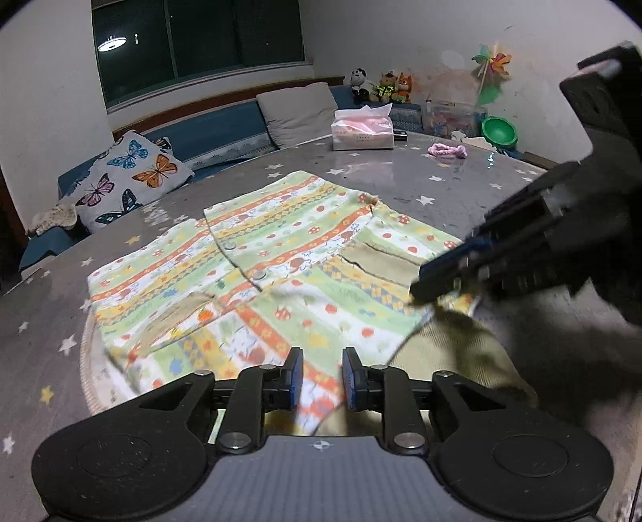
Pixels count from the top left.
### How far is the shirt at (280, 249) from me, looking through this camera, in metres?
0.298

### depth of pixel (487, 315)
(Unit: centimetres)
20.4

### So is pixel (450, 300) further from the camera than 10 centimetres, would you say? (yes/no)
Yes.

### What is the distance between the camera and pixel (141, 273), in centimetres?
29.1

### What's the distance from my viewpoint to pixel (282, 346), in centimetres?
18.6

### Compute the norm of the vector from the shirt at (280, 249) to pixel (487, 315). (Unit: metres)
0.201

